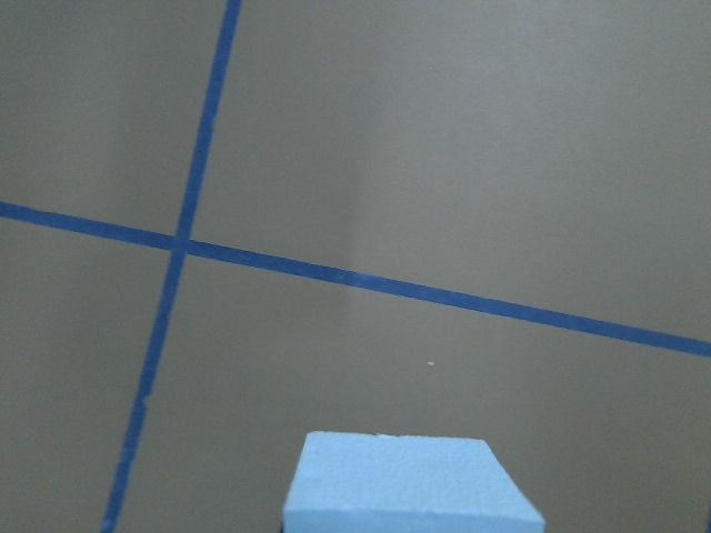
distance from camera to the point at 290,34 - 35 centimeters
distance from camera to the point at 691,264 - 36 centimeters
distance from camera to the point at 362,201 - 35 centimeters
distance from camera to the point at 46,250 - 34 centimeters
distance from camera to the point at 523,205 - 35 centimeters
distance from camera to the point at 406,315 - 35 centimeters
